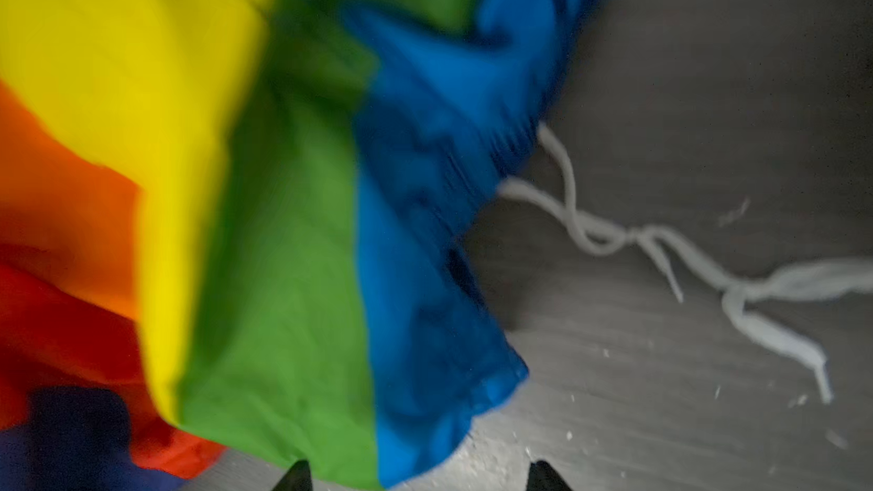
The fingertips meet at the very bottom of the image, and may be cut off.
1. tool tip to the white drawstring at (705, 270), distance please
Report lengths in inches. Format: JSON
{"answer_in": 5.2}
